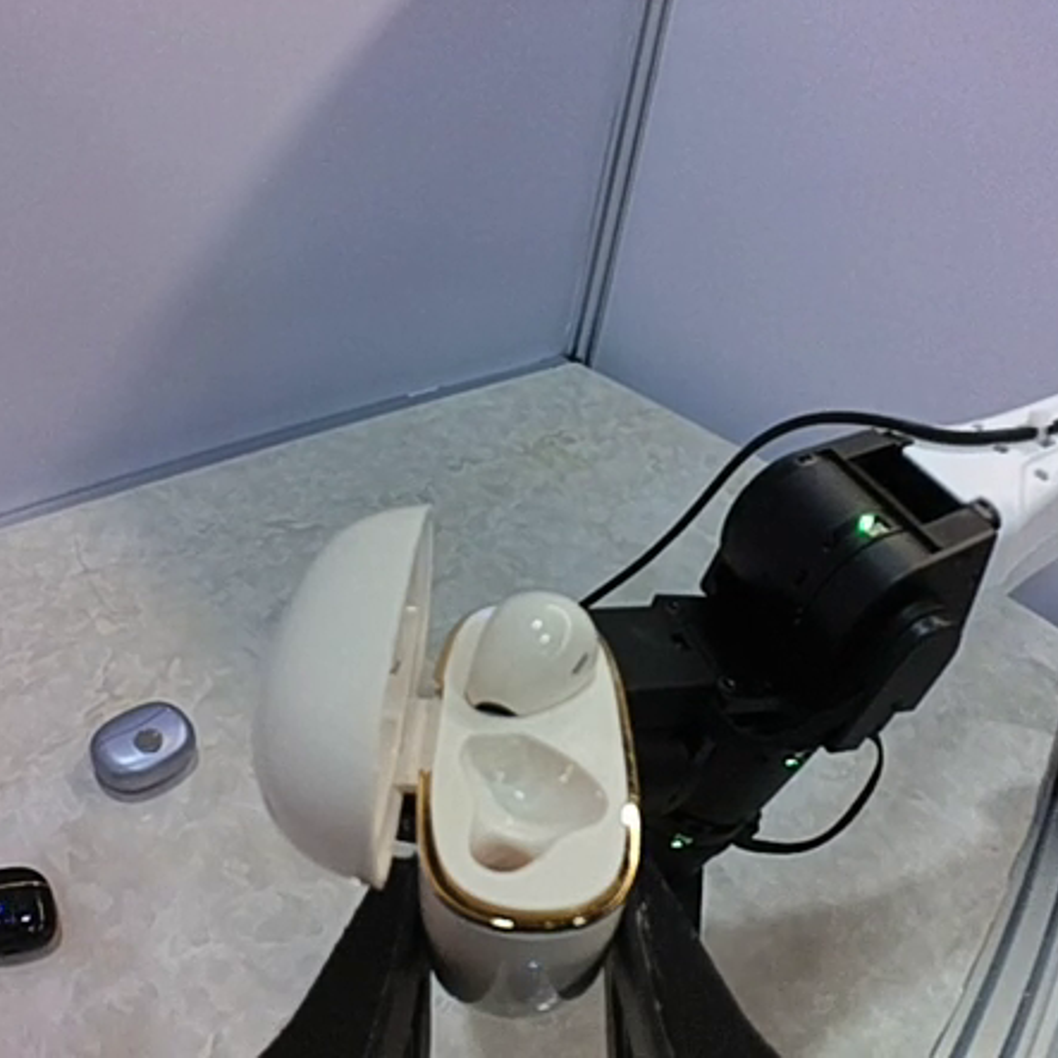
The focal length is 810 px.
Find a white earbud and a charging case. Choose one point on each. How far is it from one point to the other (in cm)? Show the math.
White earbud: pixel (538, 646), depth ≈ 8.9 cm
Charging case: pixel (529, 829), depth ≈ 7.6 cm
Difference across the image ≈ 1.7 cm
Depth difference = 8.9 - 7.6 = 1.3 cm
Straight-line distance = √(difference across the image² + depth difference²) = √(1.7² + 1.3²) = 2.1 cm
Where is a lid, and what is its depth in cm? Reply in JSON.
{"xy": [347, 653], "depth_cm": 8.3}
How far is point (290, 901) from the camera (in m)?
0.366
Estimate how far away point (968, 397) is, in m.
0.780
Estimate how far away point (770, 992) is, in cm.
35.7
